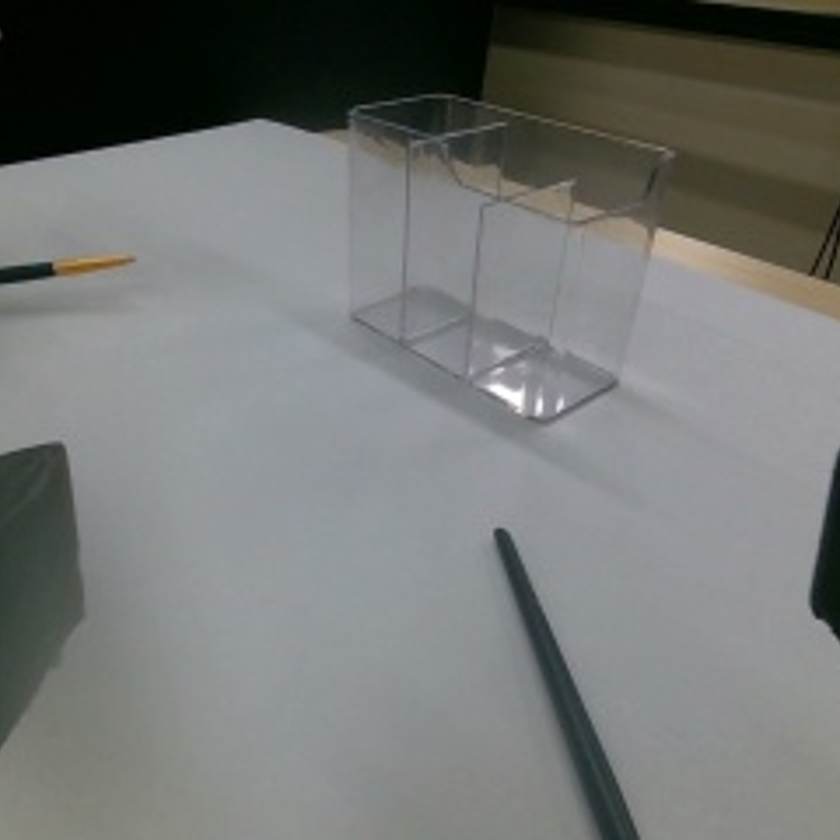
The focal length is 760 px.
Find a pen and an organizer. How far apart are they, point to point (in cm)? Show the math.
Pen: pixel (589, 757), depth ≈ 18.4 cm
Organizer: pixel (505, 201), depth ≈ 27.8 cm
Difference in the image plane ≈ 16.2 cm
Depth difference = 27.8 − 18.4 = 9.4 cm
Total distance = √(difference in the image plane² + depth difference²) = √(16.2² + 9.4²) = 18.7 cm
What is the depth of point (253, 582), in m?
0.236
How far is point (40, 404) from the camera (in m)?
0.316
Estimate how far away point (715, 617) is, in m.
0.227
